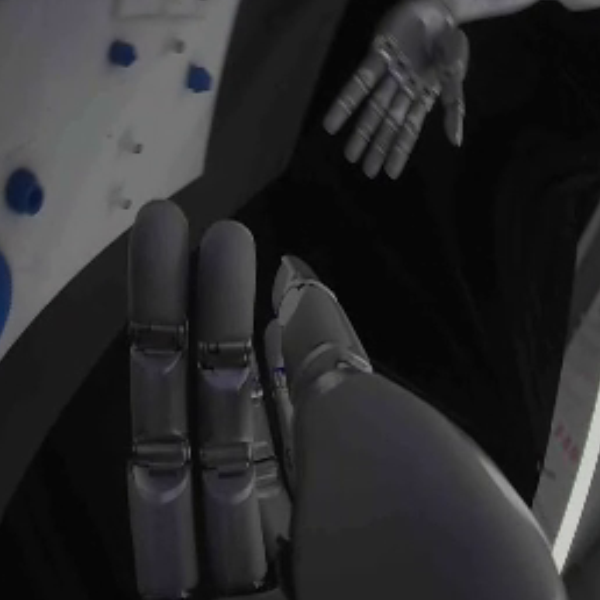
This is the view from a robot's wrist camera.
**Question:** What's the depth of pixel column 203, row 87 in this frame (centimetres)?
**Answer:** 29.2 centimeters from the camera.

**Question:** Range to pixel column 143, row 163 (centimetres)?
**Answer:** 28.8 centimeters, roughly.

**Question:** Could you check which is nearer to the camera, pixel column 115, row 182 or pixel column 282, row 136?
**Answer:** I'd say pixel column 115, row 182.

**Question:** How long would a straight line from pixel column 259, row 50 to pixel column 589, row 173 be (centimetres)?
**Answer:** Around 121.6 centimeters, point to point.

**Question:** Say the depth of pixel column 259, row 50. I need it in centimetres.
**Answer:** It's about 39.9 centimeters away.

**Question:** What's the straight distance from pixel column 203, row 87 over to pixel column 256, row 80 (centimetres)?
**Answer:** The distance is about 17.9 centimeters.

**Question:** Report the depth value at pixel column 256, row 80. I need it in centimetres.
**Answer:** Close to 44.1 centimeters.

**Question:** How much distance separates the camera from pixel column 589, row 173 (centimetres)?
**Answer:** About 82.8 centimeters.

